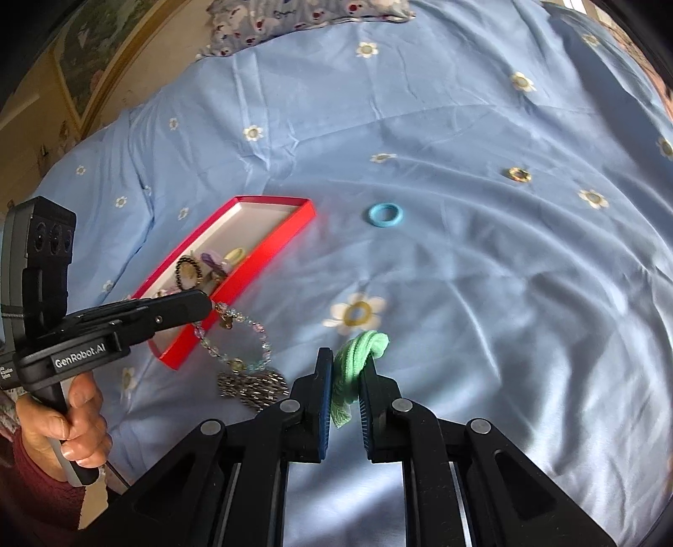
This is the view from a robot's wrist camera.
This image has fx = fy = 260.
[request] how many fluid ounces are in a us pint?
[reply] there are 16 us fluid ounces in a us pint.
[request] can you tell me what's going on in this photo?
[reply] a gripper is holding a green fabric band over a blue flowery bedsheet, while a hand-held gripper on the left holds a beaded bracelet near a red-edged box of small accessories.
[request] How far into the scene is the spot at pixel 462,101, counting from the camera (centimeters)?
[reply] ~34.5 cm.
[request] Depth estimate for the spot at pixel 326,359, please. I need it in centimeters.
[reply] ~10.7 cm.
[request] Which object lies further away from the lens, the spot at pixel 462,115 or the blue bedsheet located at 484,274?
[reply] The spot at pixel 462,115.
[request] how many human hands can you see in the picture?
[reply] there's one hand visible.
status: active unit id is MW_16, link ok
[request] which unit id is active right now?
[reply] the active unit id is MW_16.
[request] What's the depth to the spot at pixel 462,205 (centimeters)?
[reply] ~24.6 cm.
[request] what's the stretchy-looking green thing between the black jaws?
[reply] a green hair tie
